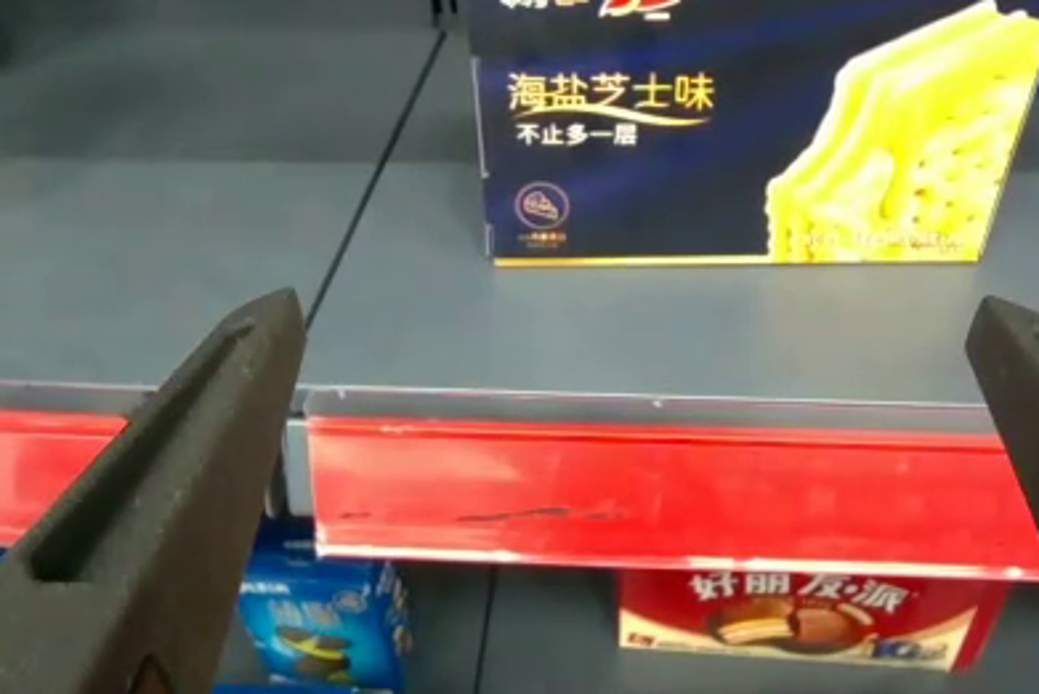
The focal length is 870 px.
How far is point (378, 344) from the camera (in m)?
0.26
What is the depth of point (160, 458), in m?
0.09
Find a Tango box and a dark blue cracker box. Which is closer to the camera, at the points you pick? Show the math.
Tango box: pixel (894, 623), depth ≈ 60.2 cm
Dark blue cracker box: pixel (758, 57), depth ≈ 26.1 cm
Compare the depths: 26.1 < 60.2
Closer: dark blue cracker box
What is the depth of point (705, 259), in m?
0.29
